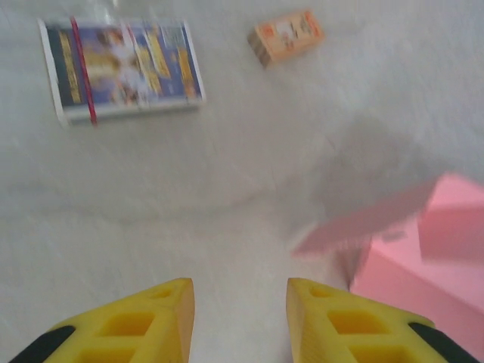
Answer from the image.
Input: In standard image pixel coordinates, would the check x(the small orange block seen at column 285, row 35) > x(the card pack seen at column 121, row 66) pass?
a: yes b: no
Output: a
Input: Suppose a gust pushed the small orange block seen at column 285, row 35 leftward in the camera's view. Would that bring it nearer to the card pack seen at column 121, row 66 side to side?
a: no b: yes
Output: b
